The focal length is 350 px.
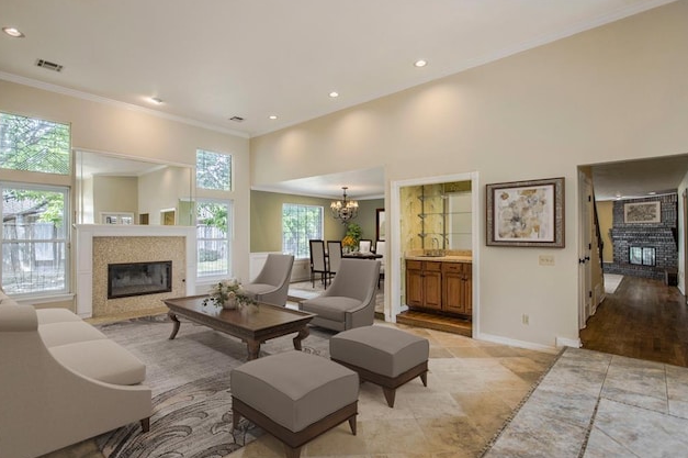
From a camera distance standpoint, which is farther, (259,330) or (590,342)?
(590,342)

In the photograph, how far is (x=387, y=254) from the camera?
5575 millimetres

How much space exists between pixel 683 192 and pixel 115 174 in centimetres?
1104

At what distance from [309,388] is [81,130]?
19.5 feet

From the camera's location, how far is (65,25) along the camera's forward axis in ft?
12.6

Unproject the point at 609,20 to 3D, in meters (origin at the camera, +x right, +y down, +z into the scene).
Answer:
(2.78, -2.18, 3.64)

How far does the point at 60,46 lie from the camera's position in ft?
14.0

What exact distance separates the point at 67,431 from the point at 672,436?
3.74 meters

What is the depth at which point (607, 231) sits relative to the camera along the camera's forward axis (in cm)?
1218

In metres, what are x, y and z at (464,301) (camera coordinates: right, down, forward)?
(1.75, 1.05, 5.02)

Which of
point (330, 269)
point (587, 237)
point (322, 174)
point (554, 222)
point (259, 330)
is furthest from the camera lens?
point (330, 269)

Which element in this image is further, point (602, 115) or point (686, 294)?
point (686, 294)

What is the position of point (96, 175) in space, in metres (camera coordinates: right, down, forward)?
(-4.11, -0.89, 5.76)

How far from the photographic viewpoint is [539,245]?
4078 mm

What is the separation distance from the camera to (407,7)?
350 cm

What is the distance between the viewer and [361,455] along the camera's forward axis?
2141mm

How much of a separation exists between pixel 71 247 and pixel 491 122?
652cm

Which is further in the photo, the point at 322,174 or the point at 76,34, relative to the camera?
the point at 322,174

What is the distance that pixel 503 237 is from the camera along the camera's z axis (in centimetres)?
436

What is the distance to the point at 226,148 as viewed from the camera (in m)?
7.61

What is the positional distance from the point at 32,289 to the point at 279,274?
11.9 ft

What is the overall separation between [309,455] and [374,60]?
4.42m

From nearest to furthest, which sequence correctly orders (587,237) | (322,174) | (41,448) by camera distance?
(41,448) < (587,237) < (322,174)
